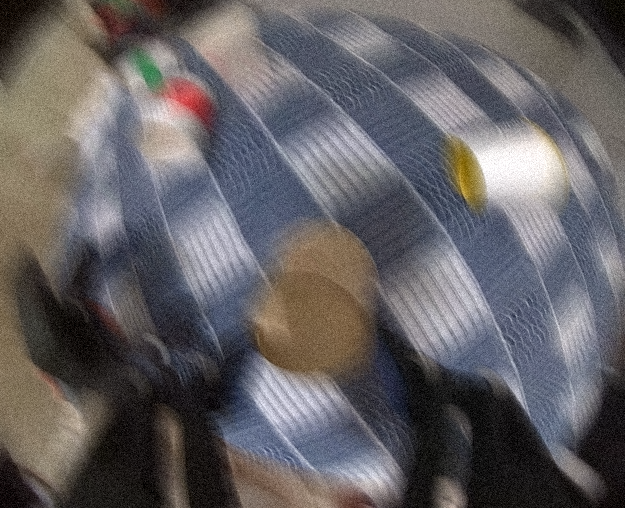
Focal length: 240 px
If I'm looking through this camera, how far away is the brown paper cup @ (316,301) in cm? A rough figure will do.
9
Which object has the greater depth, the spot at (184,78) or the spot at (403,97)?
spot at (184,78)
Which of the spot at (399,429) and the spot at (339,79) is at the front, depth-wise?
spot at (399,429)
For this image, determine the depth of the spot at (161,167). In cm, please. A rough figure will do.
23
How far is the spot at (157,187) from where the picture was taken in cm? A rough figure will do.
23
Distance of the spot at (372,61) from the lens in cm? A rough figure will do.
21
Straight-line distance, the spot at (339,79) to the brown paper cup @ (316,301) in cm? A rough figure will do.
24
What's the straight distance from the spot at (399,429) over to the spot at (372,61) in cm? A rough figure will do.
39
